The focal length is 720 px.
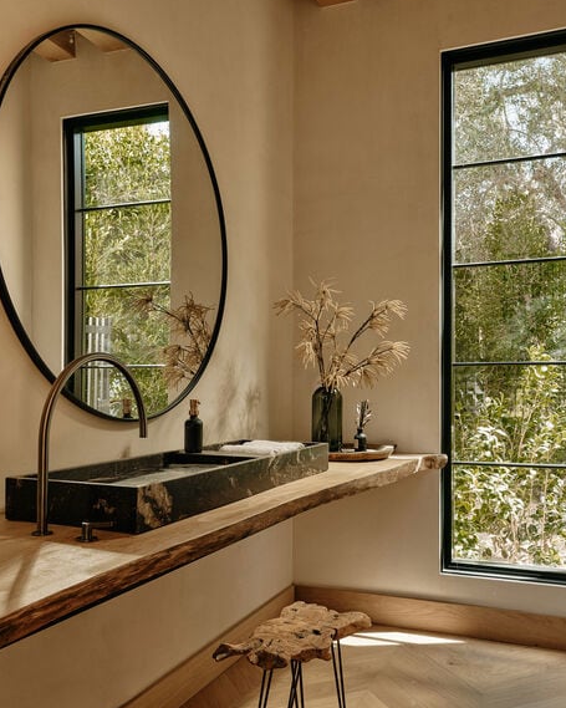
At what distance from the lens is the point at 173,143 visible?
2401mm

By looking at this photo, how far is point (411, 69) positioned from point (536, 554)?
2.15m

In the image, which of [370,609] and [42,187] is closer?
[42,187]

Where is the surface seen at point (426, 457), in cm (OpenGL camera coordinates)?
(58, -42, -290)

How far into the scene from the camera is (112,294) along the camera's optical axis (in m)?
2.11

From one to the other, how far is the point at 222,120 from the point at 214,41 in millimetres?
289

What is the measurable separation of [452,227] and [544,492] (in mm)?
1193

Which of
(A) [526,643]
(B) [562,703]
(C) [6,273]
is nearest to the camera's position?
(C) [6,273]

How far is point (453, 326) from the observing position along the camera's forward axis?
10.2 ft

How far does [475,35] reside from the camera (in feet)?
10.0

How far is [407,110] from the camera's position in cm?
317

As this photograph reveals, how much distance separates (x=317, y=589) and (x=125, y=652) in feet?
4.20

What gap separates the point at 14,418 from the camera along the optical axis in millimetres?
1798

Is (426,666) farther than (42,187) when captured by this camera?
Yes

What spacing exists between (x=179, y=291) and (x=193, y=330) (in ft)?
0.51

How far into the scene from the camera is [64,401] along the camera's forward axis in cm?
196

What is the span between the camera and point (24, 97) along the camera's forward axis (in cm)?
183

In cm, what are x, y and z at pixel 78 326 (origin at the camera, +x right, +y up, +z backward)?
(-56, 7, -199)

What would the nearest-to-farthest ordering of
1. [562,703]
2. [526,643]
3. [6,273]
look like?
[6,273] → [562,703] → [526,643]

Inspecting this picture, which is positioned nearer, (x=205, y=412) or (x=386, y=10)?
(x=205, y=412)

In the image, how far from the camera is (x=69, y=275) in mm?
1967

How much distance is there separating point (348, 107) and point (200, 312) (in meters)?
1.36

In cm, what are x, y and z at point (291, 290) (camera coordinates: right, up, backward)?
(4, 30, -337)
